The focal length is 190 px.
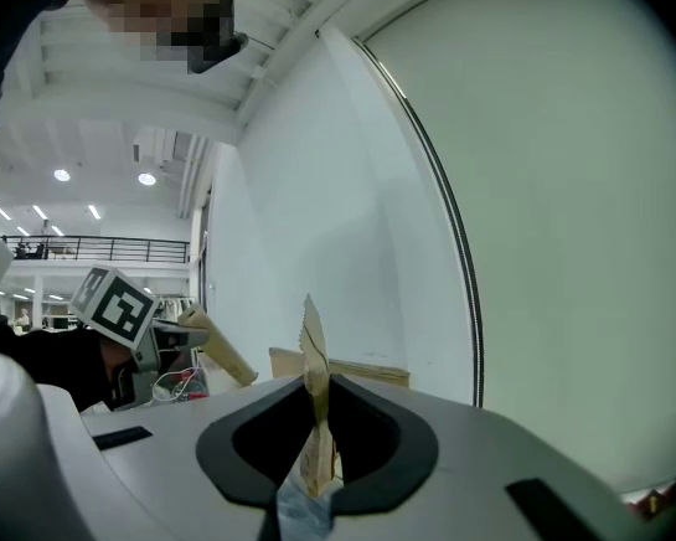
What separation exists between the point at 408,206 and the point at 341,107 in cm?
50.1

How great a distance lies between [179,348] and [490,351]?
0.641 meters

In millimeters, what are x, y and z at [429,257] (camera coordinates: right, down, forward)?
(162, -24, 315)

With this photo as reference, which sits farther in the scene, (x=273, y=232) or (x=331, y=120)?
(x=273, y=232)

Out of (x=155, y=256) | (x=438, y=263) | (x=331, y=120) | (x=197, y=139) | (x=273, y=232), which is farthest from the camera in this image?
(x=155, y=256)

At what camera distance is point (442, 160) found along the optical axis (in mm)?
492

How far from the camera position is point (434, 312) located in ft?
0.985

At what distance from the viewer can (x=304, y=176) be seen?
659 millimetres

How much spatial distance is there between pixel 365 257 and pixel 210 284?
2.111 meters

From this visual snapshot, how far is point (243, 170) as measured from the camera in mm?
1220

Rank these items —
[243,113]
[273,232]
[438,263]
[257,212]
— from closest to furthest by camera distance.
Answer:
[438,263] → [273,232] → [257,212] → [243,113]

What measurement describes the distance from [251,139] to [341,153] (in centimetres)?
114.8

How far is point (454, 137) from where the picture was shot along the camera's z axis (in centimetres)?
46.4

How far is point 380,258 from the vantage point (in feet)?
1.366

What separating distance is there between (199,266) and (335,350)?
18.086ft

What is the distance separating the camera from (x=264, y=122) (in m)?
1.045

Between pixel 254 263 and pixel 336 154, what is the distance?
2.197 ft

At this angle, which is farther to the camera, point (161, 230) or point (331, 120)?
point (161, 230)

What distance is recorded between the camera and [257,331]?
87.5 cm

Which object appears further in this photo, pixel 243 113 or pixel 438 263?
pixel 243 113

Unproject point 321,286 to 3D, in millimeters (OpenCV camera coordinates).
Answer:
(-47, 46, 547)

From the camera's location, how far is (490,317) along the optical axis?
1.282 ft

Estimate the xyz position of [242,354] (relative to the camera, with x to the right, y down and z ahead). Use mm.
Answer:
(-613, 538, 1051)
